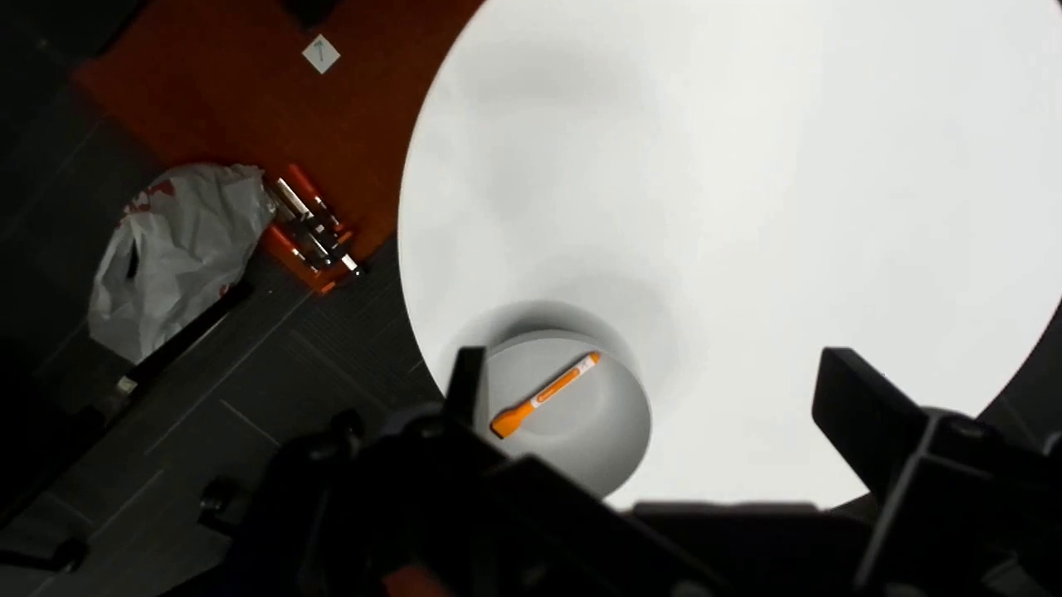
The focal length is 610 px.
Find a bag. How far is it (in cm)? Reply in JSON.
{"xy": [178, 248], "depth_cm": 100.4}
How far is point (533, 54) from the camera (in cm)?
47.4
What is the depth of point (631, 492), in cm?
61.5
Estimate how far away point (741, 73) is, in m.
0.48
